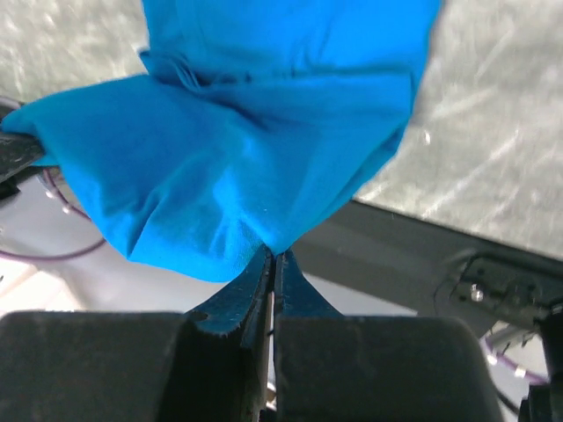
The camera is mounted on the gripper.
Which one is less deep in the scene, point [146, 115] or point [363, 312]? Point [146, 115]
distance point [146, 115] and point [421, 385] 9.7 inches
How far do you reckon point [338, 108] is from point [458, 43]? 3.3 inches
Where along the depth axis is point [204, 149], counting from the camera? 9.0 inches
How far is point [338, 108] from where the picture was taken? 9.6 inches
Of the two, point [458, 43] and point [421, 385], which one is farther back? Point [458, 43]
